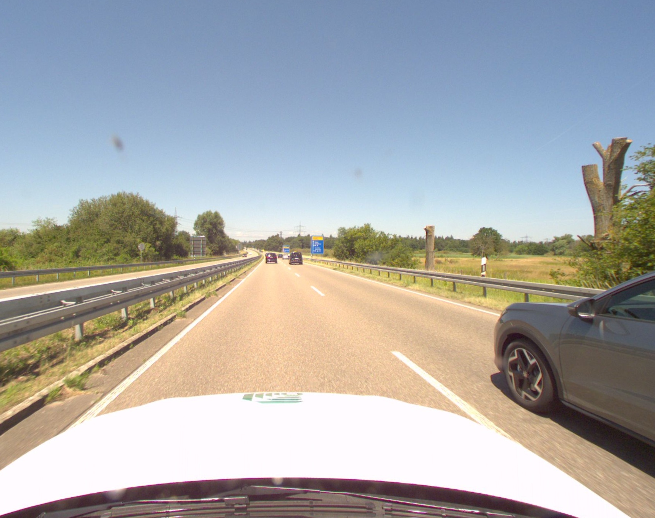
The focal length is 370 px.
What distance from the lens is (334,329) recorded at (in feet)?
25.3

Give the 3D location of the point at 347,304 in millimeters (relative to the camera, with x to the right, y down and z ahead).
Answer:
(479, 1342, 11307)

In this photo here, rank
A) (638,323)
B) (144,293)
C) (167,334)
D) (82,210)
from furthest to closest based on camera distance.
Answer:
(82,210)
(144,293)
(167,334)
(638,323)

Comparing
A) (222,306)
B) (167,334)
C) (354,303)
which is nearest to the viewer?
(167,334)

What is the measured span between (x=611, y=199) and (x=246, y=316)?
15.1 meters

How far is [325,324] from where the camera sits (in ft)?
26.8

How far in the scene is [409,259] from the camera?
40.6 metres

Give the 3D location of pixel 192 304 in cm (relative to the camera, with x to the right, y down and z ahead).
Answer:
(-402, 132, 1040)

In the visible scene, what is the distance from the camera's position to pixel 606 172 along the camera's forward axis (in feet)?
52.7

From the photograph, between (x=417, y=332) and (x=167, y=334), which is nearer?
(x=167, y=334)

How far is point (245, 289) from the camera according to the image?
16472 millimetres

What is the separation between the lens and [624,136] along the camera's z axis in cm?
1555

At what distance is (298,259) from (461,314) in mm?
42238

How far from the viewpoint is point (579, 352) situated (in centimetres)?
332

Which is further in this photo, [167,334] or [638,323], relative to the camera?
[167,334]

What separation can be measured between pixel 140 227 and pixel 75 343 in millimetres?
46968

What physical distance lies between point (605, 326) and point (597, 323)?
0.23ft

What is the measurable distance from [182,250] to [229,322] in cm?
6509

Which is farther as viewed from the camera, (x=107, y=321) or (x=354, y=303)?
(x=354, y=303)

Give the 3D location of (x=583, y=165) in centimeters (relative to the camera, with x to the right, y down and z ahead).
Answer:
(1002, -371, 1680)

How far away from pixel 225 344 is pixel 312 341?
1.50 metres

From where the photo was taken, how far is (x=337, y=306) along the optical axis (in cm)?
1093

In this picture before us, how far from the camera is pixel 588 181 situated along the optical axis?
1677 centimetres
